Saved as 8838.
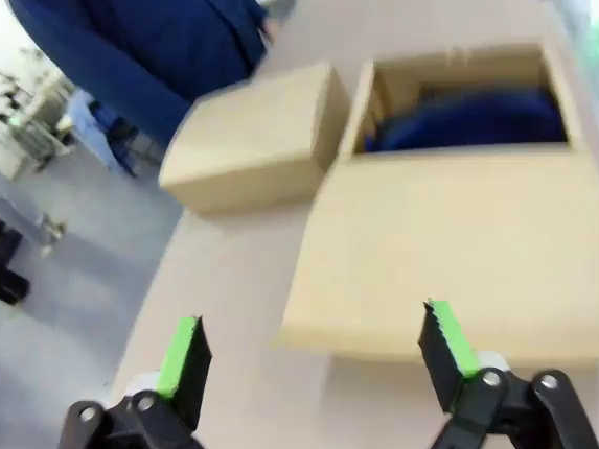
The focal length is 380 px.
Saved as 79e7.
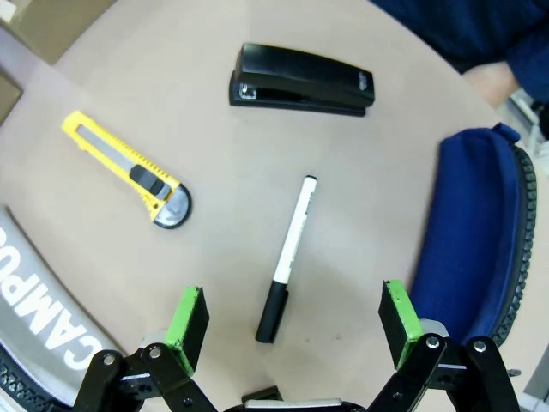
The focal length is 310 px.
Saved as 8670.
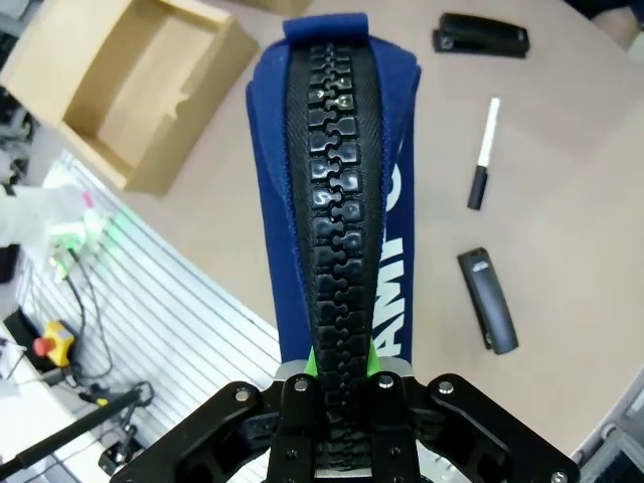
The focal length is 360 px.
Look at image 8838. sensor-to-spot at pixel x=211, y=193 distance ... 514 millimeters
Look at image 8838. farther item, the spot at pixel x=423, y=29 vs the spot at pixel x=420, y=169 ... The spot at pixel x=423, y=29
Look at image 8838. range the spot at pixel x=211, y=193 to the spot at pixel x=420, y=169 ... 298 millimeters
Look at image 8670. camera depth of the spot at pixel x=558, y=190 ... 368 millimeters
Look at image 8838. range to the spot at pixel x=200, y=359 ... 124 millimeters
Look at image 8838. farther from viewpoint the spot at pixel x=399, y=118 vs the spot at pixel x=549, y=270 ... The spot at pixel x=399, y=118
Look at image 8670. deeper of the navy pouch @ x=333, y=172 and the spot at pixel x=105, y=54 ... The spot at pixel x=105, y=54
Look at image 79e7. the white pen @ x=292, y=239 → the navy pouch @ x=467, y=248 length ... 143 millimeters
